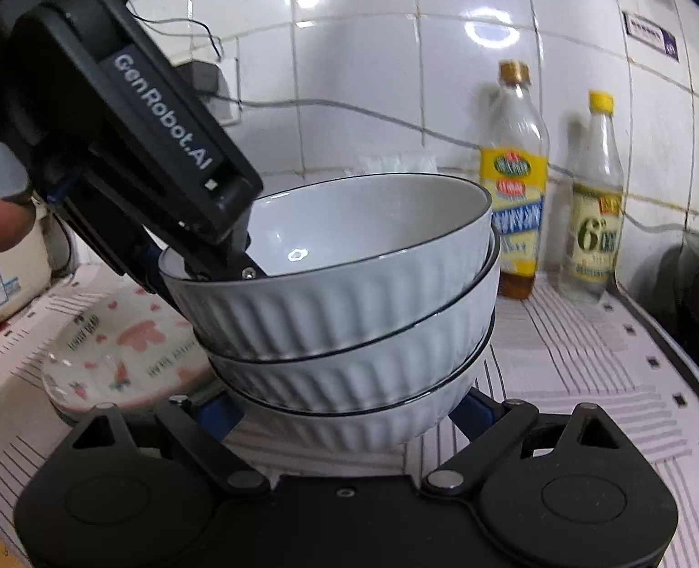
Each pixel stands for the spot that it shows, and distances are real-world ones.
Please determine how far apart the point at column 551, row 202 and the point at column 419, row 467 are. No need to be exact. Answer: They're about 374mm apart.
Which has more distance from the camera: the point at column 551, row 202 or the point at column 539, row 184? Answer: The point at column 551, row 202 is the farther one.
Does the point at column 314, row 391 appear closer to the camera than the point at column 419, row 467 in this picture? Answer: Yes
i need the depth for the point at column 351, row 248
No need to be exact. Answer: 164mm from the camera.
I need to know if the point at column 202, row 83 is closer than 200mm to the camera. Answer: No
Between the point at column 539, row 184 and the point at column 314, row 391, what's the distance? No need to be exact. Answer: My estimate is 319mm.
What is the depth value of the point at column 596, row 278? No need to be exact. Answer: It's 318mm away.
